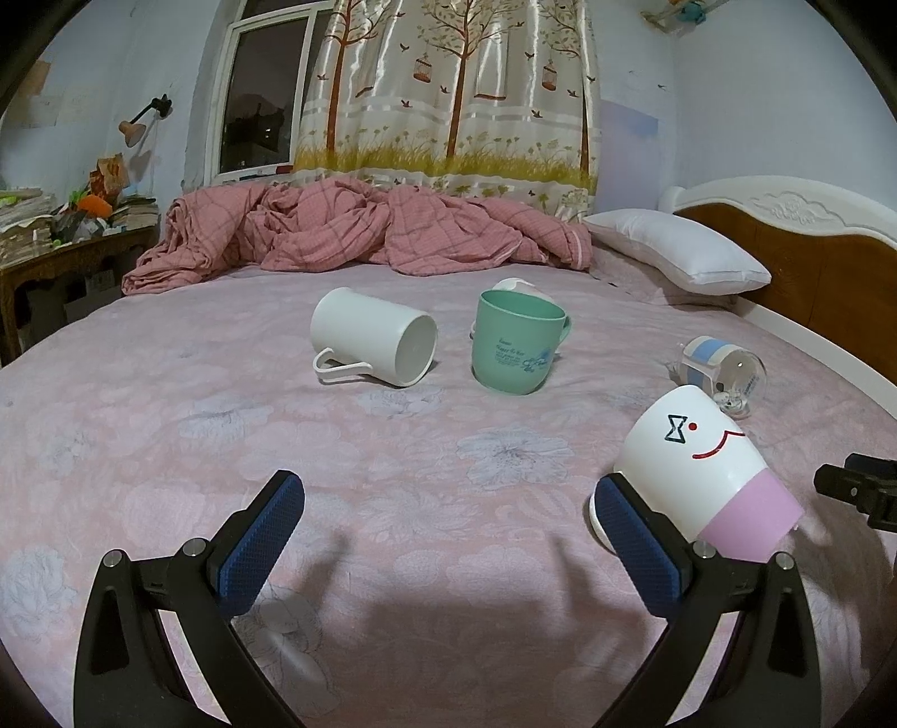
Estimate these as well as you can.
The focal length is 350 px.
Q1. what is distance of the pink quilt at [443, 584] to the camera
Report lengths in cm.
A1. 13.7 cm

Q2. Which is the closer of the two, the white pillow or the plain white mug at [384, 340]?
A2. the plain white mug

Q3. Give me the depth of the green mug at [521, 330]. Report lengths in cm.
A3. 30.8 cm

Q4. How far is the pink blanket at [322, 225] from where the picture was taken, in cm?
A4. 88.6 cm

